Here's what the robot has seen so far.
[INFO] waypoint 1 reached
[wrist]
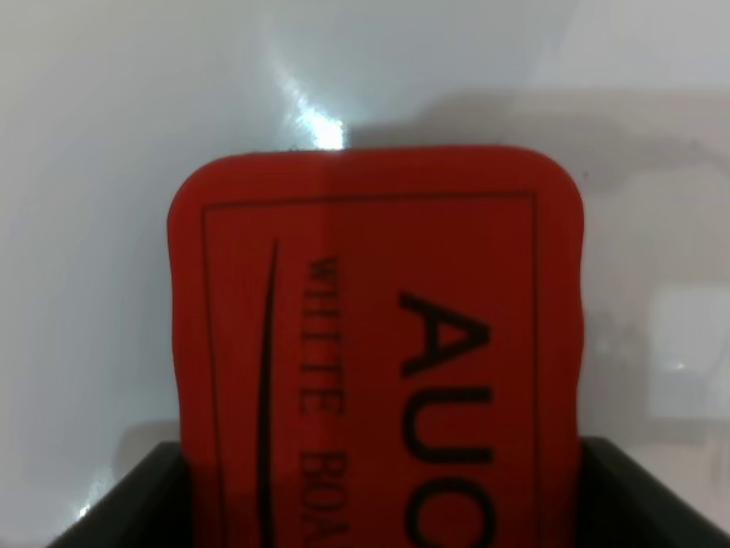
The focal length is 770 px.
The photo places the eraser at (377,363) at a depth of 9.6 centimetres.
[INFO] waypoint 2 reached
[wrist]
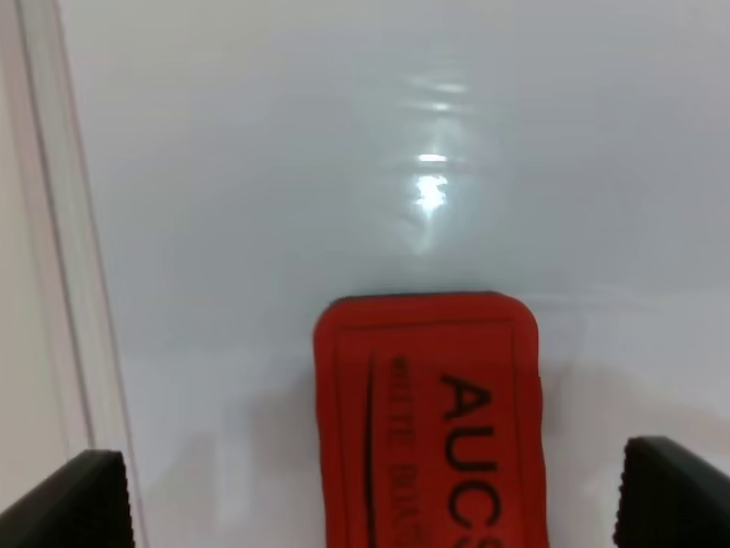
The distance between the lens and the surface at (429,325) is 17.4 centimetres.
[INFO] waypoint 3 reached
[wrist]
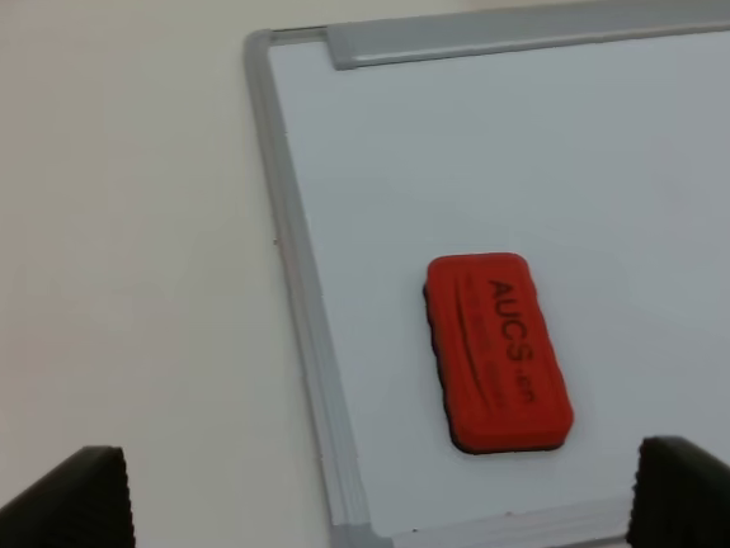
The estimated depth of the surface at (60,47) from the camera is 55.8 centimetres.
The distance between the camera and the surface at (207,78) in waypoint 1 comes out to 11.6 centimetres.
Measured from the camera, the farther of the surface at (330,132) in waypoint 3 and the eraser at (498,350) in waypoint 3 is the surface at (330,132) in waypoint 3.
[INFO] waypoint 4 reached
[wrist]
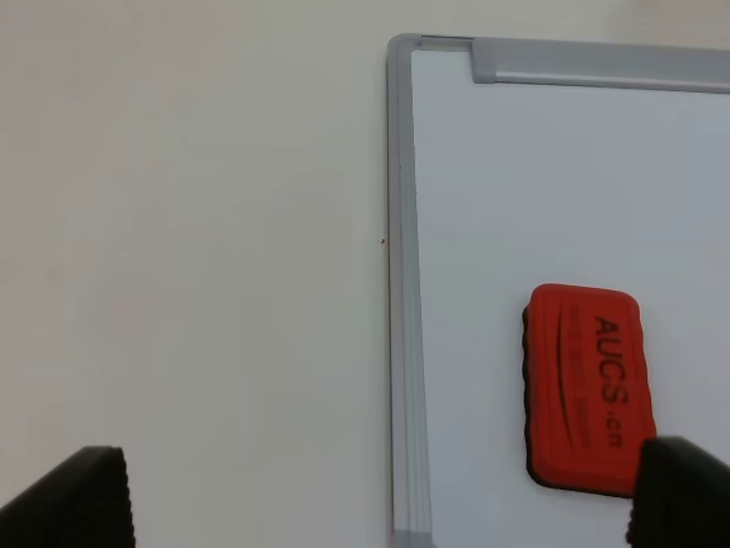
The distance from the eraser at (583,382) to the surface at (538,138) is 19.9 centimetres.
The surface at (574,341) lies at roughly 40.3 centimetres from the camera.
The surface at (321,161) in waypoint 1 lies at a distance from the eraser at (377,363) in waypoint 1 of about 2.6 centimetres.
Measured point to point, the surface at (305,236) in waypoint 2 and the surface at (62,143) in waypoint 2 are 6.0 centimetres apart.
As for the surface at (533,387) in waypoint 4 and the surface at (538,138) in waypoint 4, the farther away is the surface at (538,138) in waypoint 4.
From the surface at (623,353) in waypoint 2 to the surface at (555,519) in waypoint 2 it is 4.5 centimetres.
